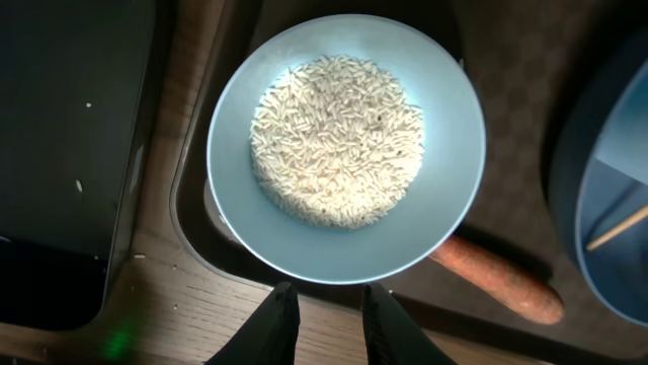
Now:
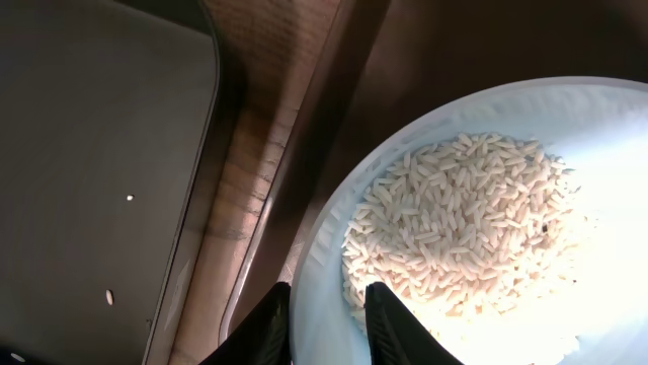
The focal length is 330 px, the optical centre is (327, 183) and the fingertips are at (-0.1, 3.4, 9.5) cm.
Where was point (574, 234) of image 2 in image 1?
[398, 121]
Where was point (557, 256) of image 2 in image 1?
[387, 135]
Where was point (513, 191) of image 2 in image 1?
[358, 93]
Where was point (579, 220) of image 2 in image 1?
[402, 112]
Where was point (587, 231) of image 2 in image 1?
[407, 119]
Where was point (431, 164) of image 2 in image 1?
[304, 78]
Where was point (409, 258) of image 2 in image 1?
[292, 140]
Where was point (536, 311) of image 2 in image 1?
[375, 171]
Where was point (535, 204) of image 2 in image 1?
[372, 102]
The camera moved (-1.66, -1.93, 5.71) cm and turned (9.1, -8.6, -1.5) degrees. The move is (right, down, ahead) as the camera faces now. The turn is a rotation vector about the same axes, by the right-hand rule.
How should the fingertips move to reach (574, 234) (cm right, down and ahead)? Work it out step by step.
Match in image 1: (398, 121)
Lens distortion: small
Without the rotation = (398, 121) rotated by (-9.1, 8.6, 1.5) degrees = (451, 175)
Disparity in x = 451 - 574 = -123 px
Pixels from centre = 451 - 327 = 124 px
Depth = (focal length * move right - pixels from centre * move ahead) / disparity = (330 * (-1.66) - 124 * 5.71) / (-123) = (-547.8 - 708.04) / (-123) = -1255.84 / (-123) = 10.2 cm
Right of the camera = (x - centre x) * depth / focal length = (574 - 327) * 10.2 / 330 = 7.6 cm
Down from the camera = (y - centre y) * depth / focal length = (234 - 183) * 10.2 / 330 = 1.6 cm
From the fingertips = (right, down, depth) - fingertips = (7.6, 1.6, 10.2) - (-0.1, 3.4, 9.5) = (7.7, -1.8, 0.7) cm
Between the fingers? no
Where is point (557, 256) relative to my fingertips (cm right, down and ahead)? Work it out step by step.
Match in image 1: (387, 135)
Lens distortion: small
Without the rotation = (387, 135) rotated by (-9.1, 8.6, 1.5) degrees = (440, 189)
Disparity in x = 440 - 557 = -117 px
Pixels from centre = 440 - 327 = 113 px
Depth = (focal length * move right - pixels from centre * move ahead) / disparity = (330 * (-1.66) - 113 * 5.71) / (-117) = (-547.8 - 645.23) / (-117) = -1193.03 / (-117) = 10.2 cm
Right of the camera = (x - centre x) * depth / focal length = (557 - 327) * 10.2 / 330 = 7.1 cm
Down from the camera = (y - centre y) * depth / focal length = (256 - 183) * 10.2 / 330 = 2.3 cm
From the fingertips = (right, down, depth) - fingertips = (7.1, 2.3, 10.2) - (-0.1, 3.4, 9.5) = (7.2, -1.1, 0.7) cm
Between the fingers? no
